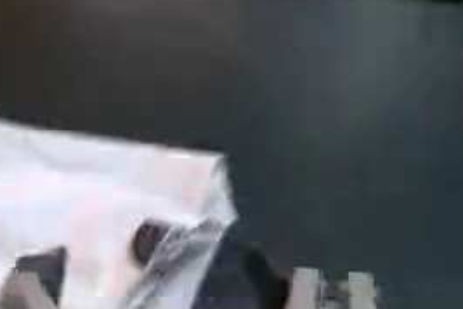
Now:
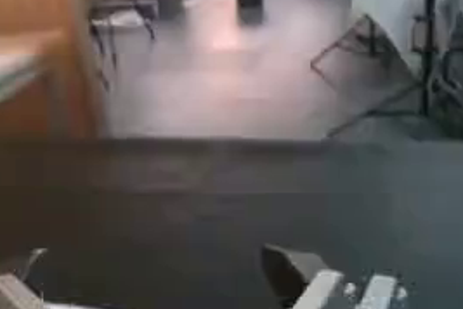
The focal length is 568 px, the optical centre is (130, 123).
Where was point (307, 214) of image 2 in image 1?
[147, 35]
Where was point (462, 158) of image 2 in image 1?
out of view
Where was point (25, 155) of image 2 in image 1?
out of view
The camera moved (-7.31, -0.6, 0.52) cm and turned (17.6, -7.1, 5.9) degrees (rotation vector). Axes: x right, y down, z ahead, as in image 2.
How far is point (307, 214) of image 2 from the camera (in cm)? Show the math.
Same point in image 1: (147, 35)
Lens distortion: small
Without the rotation = (147, 35) rotated by (-17.6, 7.1, -5.9) degrees = (218, 206)
Disparity in x = 218 - 307 = -89 px
Pixels from centre = 218 - 130 = 88 px
Depth = (focal length * move right - pixels from centre * move ahead) / disparity = (568 * (-7.31) - 88 * 0.52) / (-89) = (-4152.08 - 45.76) / (-89) = -4197.84 / (-89) = 47.2 cm
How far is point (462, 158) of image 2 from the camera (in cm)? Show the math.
Same point in image 1: out of view, so can't triangulate
Depth by eye ≈ 50.9 cm
